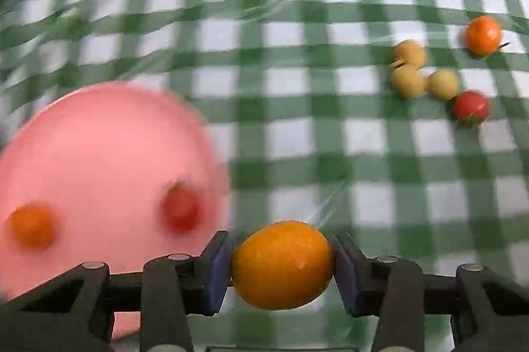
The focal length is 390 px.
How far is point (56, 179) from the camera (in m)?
0.276
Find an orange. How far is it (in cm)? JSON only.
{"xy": [281, 268], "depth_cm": 11.9}
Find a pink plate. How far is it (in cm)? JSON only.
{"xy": [103, 154], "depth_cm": 28.9}
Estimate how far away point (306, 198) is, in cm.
28.2
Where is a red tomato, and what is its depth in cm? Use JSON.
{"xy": [182, 202], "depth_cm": 25.3}
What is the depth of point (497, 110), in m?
0.321
